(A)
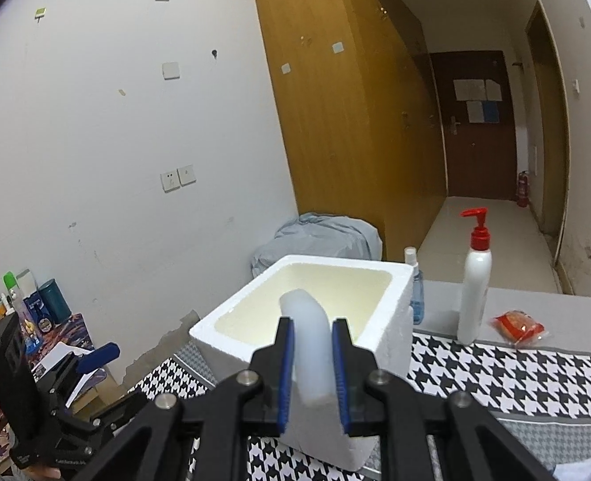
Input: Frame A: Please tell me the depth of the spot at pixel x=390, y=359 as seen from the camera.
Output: Approximately 8.4 inches
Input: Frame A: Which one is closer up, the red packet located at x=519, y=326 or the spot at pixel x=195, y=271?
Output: The red packet located at x=519, y=326
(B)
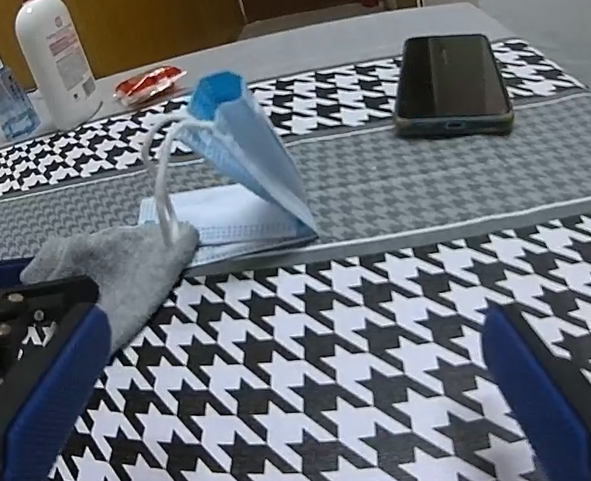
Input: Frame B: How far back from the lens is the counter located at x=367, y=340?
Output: Approximately 6.7 inches
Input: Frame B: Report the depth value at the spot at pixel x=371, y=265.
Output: Approximately 7.8 inches
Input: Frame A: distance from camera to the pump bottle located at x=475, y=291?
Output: Approximately 11.4 inches
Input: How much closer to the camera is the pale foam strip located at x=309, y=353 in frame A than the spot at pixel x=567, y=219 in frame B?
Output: 2.9 inches
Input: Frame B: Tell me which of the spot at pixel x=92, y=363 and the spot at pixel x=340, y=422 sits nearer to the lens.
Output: The spot at pixel x=92, y=363
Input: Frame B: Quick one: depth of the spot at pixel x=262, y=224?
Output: Approximately 9.1 inches
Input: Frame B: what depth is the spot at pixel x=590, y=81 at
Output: Approximately 47.9 inches
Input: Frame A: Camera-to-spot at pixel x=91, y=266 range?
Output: Approximately 33.5 inches
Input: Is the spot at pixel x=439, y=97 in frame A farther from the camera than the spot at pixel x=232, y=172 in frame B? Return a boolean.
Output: True
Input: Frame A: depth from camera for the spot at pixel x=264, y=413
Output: Approximately 2.5 inches
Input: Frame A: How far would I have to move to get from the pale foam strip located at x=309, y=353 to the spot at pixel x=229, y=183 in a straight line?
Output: Approximately 53.1 inches
